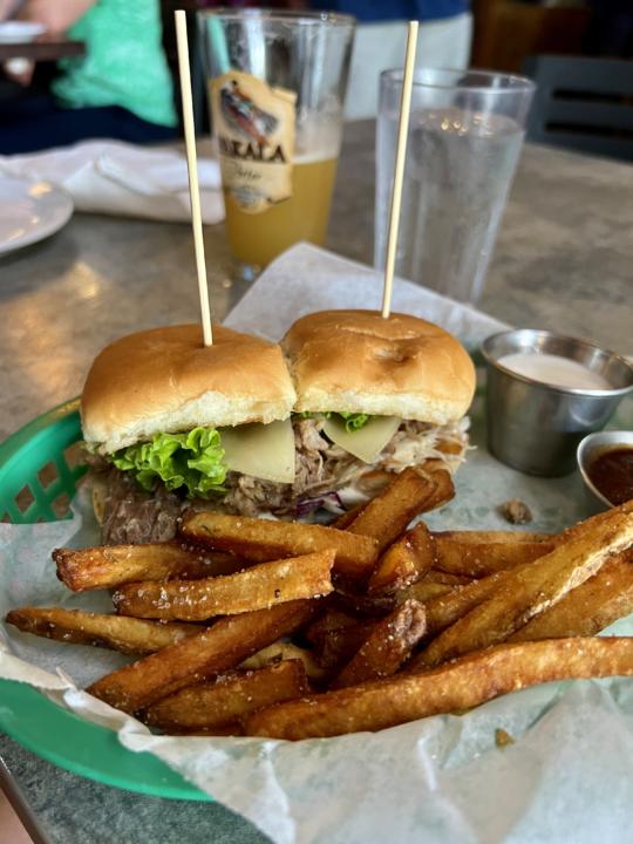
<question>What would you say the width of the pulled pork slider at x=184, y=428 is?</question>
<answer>2.9 in</answer>
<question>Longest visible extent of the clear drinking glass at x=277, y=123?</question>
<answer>5.0 in</answer>
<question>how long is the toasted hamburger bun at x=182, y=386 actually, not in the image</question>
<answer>2.9 in</answer>
